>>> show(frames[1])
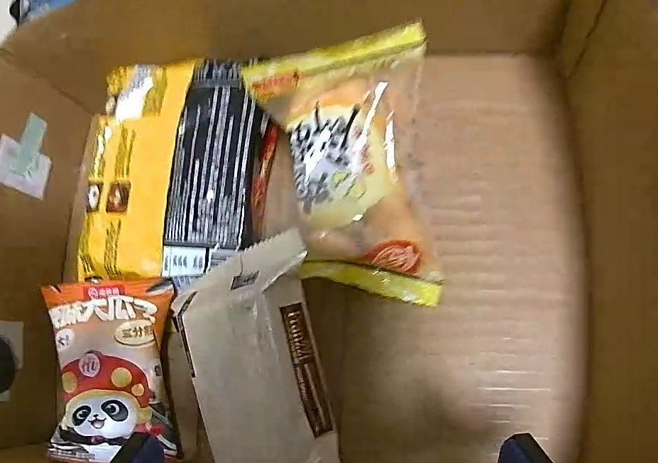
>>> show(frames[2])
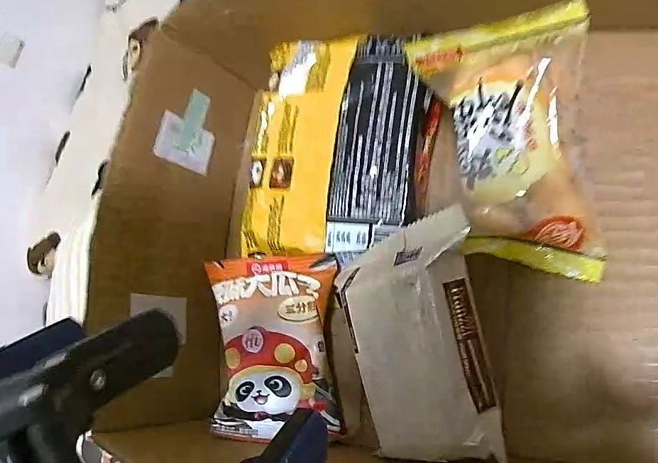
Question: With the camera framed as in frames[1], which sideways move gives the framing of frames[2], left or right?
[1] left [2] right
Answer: 1

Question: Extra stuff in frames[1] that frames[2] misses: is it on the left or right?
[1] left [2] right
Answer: 2

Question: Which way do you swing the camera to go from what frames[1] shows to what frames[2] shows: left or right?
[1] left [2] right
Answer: 1

